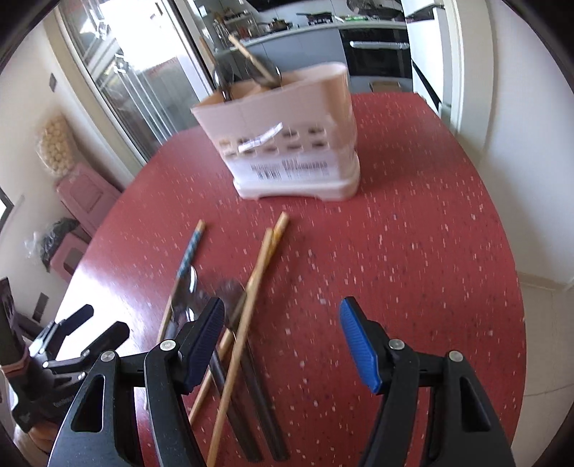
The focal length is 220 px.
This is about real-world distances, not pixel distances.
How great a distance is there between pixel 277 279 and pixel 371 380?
138 mm

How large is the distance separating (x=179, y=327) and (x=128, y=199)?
400 millimetres

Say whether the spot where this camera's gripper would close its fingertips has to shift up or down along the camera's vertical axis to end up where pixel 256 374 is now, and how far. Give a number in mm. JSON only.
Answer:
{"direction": "down", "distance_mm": 63}

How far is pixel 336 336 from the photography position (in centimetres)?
15.1

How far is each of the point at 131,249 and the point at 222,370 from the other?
0.26m

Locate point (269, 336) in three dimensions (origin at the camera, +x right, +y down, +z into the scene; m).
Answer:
(-0.009, 0.072, 0.166)

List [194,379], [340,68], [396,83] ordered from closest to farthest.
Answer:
[194,379]
[340,68]
[396,83]

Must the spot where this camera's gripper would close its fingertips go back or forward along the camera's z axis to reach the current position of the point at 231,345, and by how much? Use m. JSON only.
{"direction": "forward", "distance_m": 0.039}

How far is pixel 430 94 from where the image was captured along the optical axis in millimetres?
459

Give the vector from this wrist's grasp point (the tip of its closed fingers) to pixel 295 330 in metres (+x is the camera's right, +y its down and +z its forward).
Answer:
(0.010, 0.029, 0.034)

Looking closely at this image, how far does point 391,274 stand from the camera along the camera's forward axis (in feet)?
0.54

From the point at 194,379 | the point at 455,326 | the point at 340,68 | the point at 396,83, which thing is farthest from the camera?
the point at 396,83

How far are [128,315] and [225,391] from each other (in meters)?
0.18

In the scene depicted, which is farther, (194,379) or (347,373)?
(347,373)

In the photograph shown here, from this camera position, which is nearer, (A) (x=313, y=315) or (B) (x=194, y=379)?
(B) (x=194, y=379)

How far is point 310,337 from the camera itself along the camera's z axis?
157 mm

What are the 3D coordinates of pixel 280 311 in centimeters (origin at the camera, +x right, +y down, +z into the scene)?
(-0.1, 5.4, 17.6)

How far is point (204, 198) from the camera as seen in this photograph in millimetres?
305

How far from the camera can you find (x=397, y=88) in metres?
1.15

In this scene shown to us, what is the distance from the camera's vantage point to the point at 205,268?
0.23 meters

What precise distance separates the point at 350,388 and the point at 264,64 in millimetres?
305

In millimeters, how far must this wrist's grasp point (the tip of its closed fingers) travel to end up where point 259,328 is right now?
57

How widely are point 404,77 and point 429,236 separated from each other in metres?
1.82

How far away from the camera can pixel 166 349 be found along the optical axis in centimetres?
6.9

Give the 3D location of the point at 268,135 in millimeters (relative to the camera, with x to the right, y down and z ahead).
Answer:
(-11, -101, 184)

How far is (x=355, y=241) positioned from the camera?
19.3 cm

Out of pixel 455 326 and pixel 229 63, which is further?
pixel 229 63
